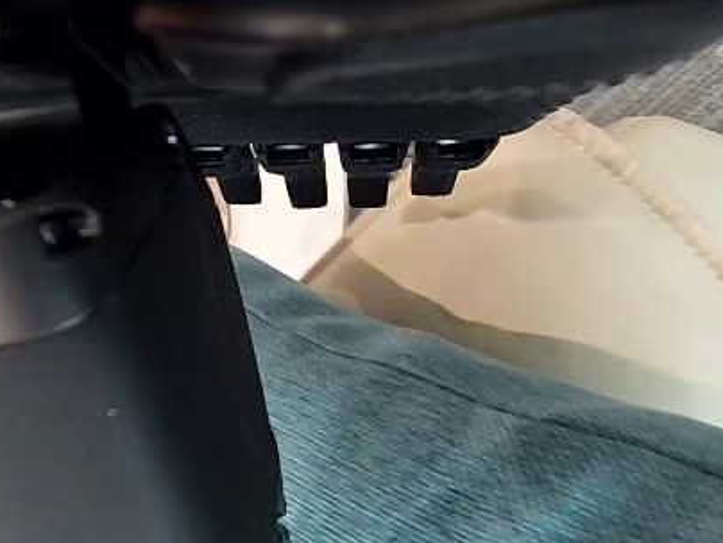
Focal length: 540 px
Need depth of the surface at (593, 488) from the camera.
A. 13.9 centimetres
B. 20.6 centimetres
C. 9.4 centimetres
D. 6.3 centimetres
A
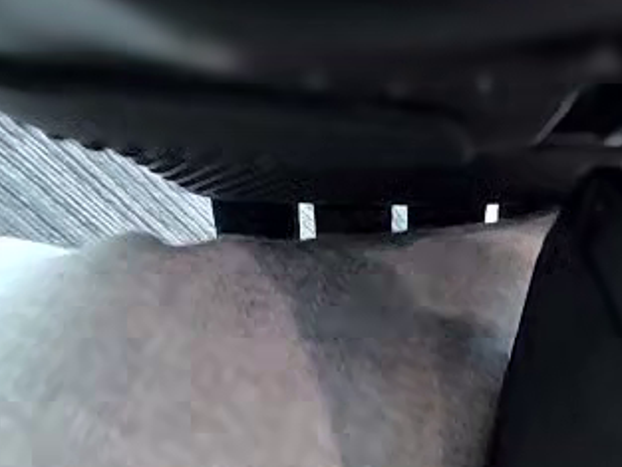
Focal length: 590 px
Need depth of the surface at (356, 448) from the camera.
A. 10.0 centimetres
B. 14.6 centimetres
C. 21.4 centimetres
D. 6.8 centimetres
D
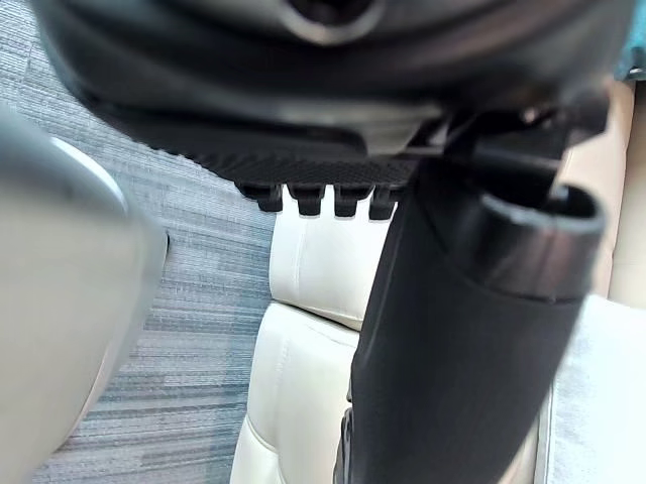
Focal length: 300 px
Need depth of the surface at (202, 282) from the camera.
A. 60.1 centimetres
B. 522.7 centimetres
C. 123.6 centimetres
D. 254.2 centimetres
A
